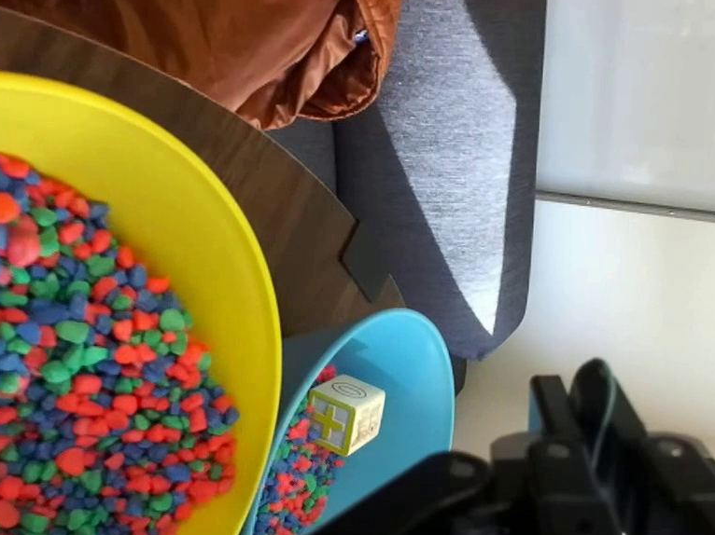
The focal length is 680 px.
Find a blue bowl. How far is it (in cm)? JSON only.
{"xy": [413, 369], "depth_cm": 35.4}
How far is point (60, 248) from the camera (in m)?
0.200
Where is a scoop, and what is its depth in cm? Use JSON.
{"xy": [595, 397], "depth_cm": 15.7}
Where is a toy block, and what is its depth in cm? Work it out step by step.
Pixel: (353, 414)
Edge pixels: (329, 449), (356, 380)
Apparent span = sqrt((356 - 329)**2 + (449 - 380)**2) = 74 px
Real span ~ 4.0 cm
Depth = focal length * real span / apparent span = 680 * 4.0 / 74 = 36.8 cm
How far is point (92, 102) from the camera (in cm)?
15.8
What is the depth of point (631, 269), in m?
1.972
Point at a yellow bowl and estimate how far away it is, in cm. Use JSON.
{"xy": [212, 238], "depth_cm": 22.1}
